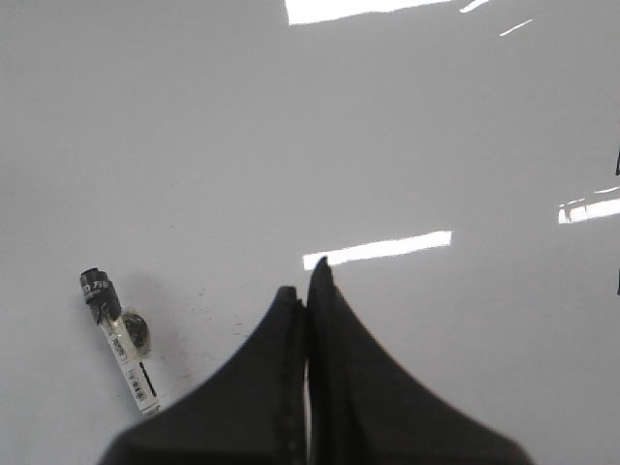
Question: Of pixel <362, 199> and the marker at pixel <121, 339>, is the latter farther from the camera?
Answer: no

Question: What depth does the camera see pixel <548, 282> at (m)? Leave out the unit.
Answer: 0.394

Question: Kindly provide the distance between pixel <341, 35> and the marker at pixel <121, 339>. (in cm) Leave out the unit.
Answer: 32.0

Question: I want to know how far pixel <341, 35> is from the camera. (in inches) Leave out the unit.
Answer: 17.5

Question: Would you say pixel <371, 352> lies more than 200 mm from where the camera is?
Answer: no

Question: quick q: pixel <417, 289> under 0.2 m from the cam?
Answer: no

